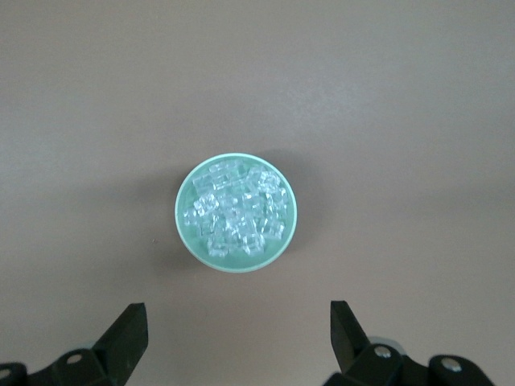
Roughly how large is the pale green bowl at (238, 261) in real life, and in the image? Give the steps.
Physical size ≈ 13.5 cm
Opposite edges: (175, 212), (296, 212)
Apparent size = 296 - 175 = 121 px
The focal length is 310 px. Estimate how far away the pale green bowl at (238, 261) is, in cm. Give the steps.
Distance = focal length × physical size / apparent size = 310 × 13.5 / 121 = 34.6 cm
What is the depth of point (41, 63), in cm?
36.6
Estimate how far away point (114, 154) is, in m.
0.39
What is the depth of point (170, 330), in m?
0.43
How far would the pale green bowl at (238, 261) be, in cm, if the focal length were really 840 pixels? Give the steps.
Distance = focal length × physical size / apparent size = 840 × 13.5 / 121 = 93.7 cm
